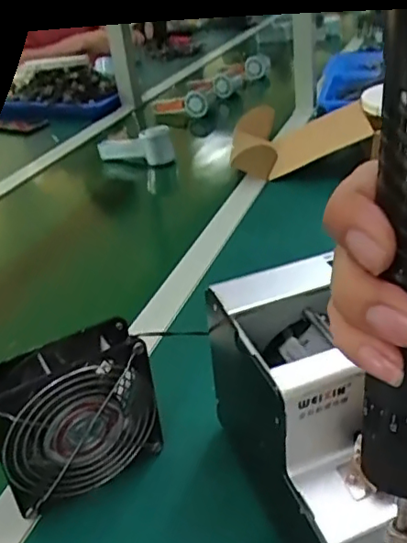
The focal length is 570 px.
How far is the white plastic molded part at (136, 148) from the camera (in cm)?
109.9
